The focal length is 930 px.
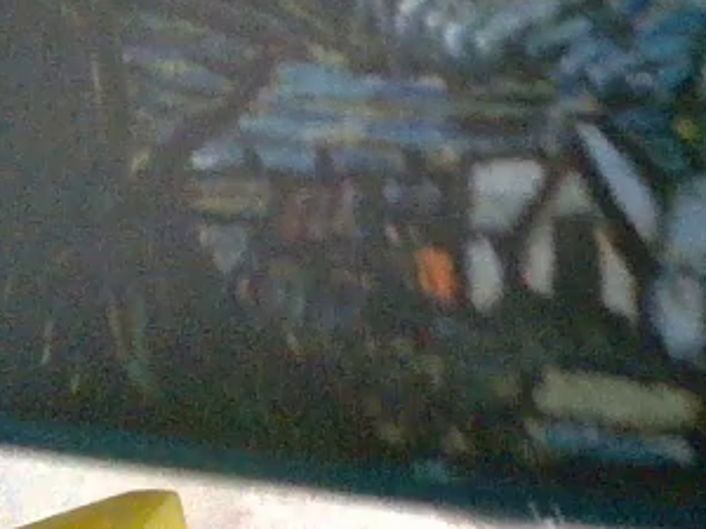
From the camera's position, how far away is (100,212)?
56 mm

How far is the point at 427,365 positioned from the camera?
51 millimetres

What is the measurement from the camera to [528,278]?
0.048 meters

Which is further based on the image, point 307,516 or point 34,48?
point 307,516

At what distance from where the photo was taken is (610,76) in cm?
4.4

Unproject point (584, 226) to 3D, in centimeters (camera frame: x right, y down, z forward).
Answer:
(1.2, -0.2, 4.6)

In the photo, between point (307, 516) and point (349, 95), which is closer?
point (349, 95)

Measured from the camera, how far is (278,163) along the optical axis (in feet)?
0.168

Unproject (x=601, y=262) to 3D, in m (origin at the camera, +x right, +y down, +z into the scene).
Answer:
(0.013, 0.000, 0.046)

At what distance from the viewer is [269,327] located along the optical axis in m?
0.054

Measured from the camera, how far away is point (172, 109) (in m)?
0.052

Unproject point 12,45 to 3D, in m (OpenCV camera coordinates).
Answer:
(-0.020, -0.013, 0.056)

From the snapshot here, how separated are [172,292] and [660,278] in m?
0.028

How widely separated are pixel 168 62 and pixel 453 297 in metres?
0.021

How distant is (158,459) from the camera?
0.059 metres

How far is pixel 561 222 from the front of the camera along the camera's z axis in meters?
0.047
